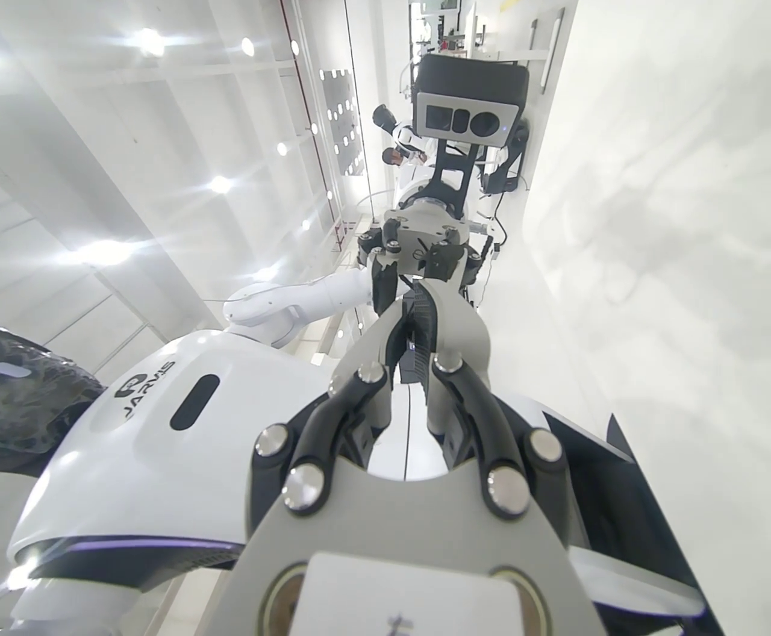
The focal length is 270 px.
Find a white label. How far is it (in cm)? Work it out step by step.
Location: (349, 595)
Endpoints: (301, 594), (517, 594)
Apparent size = 517 - 301 = 216 px
True size ≈ 3.8 cm
Depth = focal length × true size / apparent size = 270 × 3.8 / 216 = 4.8 cm
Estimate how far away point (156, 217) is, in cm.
369.7
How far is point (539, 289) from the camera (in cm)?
214.7
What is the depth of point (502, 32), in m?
3.18
